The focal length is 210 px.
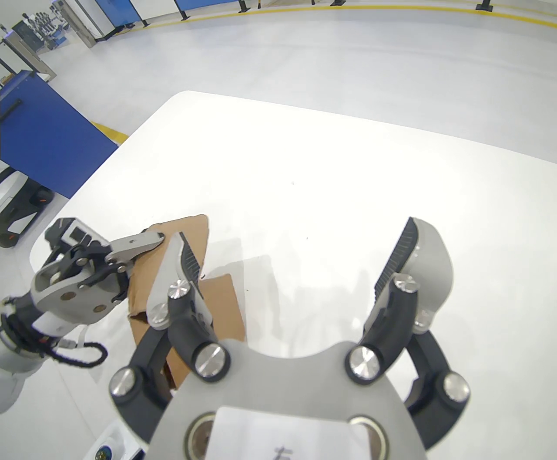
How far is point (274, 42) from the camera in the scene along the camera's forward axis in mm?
2079

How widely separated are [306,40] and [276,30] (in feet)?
1.847

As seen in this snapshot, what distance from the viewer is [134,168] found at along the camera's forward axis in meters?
0.483

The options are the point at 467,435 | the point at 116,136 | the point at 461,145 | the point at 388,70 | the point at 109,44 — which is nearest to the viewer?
the point at 467,435

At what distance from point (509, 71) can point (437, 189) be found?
5.865ft

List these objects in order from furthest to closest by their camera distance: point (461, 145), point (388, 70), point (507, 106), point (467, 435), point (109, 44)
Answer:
point (109, 44), point (388, 70), point (507, 106), point (461, 145), point (467, 435)

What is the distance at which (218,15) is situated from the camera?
2.929m

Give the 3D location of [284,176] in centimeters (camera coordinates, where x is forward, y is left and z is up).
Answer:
(37.0, 0.0, 7.7)

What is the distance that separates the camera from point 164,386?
0.068 metres

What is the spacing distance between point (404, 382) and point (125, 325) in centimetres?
38.0

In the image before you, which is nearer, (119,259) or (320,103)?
(119,259)

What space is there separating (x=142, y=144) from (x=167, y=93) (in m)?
2.069

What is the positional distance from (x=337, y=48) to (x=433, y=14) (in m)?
0.939

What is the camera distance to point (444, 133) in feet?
3.658

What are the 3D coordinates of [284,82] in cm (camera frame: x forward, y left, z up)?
(167.3, 1.0, 111.9)

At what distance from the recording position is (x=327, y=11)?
2.182m

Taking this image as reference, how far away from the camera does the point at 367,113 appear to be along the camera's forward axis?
130.9 cm

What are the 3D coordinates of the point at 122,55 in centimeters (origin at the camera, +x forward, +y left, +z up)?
(309.3, 266.9, 268.8)

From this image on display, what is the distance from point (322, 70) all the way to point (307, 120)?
1583 millimetres

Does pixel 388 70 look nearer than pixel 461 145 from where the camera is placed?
No

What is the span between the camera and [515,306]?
8.47 inches

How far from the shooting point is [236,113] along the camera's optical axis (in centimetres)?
49.5

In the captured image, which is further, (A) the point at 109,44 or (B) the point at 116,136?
(A) the point at 109,44
